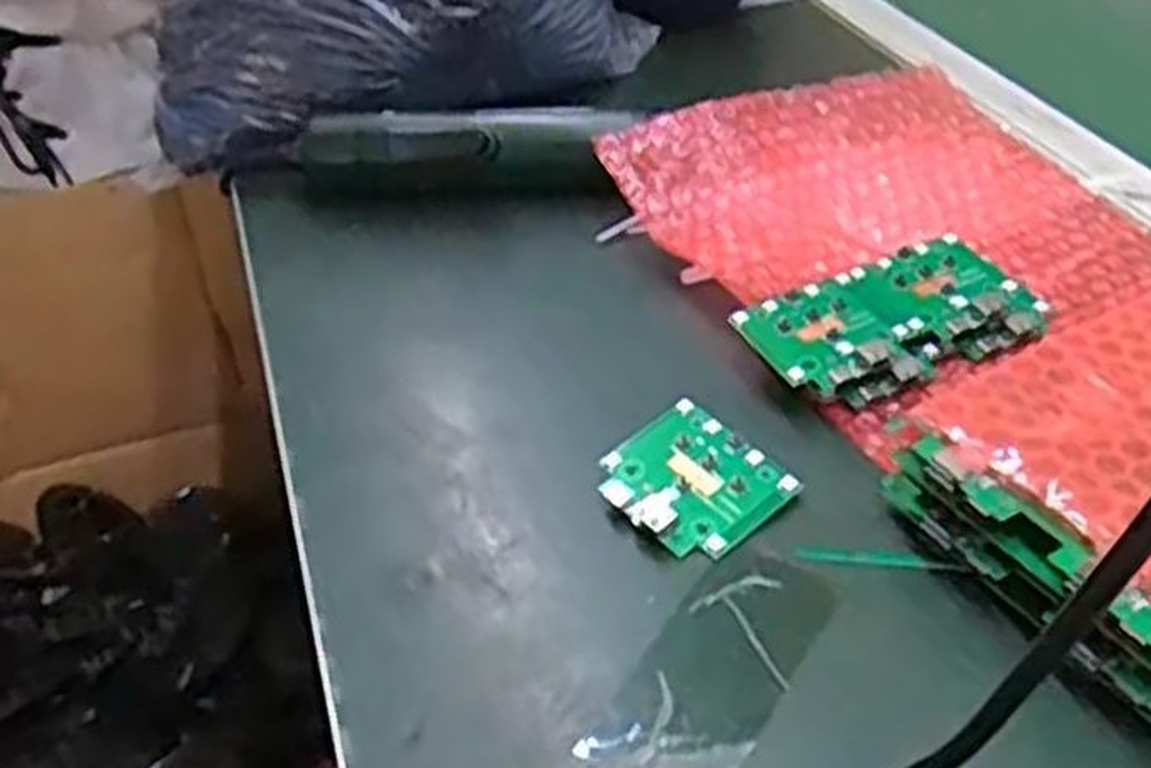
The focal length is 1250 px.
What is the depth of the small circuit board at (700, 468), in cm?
44.1
